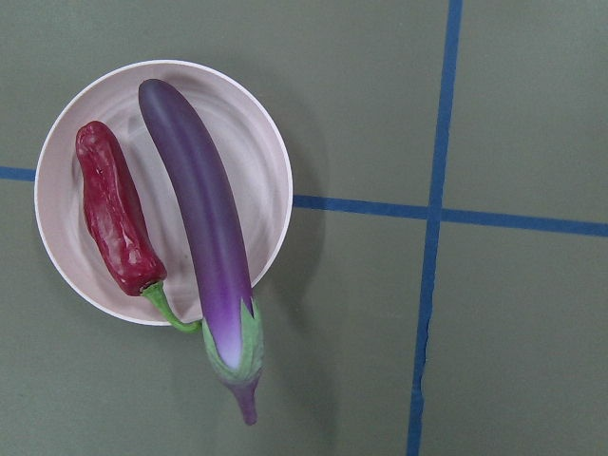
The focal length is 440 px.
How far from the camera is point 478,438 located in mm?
333

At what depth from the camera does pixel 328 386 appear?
344mm

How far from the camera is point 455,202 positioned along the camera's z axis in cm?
33.7

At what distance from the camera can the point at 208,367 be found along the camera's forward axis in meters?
0.354

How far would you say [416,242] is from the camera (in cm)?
33.9

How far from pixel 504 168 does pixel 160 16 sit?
0.988 feet

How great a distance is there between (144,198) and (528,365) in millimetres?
324

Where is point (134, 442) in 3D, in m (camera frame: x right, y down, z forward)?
(-0.138, 0.173, 0.359)

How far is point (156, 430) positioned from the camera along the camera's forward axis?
0.357 meters

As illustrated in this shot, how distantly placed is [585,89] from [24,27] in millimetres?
458

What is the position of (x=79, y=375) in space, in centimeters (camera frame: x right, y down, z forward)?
(-18.6, 12.1, 36.4)

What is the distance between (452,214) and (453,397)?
0.458 feet

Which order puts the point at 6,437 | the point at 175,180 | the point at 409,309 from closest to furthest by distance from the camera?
1. the point at 175,180
2. the point at 409,309
3. the point at 6,437

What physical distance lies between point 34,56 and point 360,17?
0.904 feet

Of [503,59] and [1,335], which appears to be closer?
[503,59]

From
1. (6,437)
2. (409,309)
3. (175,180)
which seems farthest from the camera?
(6,437)

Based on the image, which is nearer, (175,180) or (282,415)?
(175,180)

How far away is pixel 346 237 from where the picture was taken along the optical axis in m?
0.344

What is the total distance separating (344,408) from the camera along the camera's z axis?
1.123ft

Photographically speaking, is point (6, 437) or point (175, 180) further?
point (6, 437)

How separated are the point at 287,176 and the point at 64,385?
25.6 cm

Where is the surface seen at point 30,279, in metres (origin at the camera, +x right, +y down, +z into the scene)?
(-0.230, 0.042, 0.370)

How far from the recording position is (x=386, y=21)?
1.128 feet
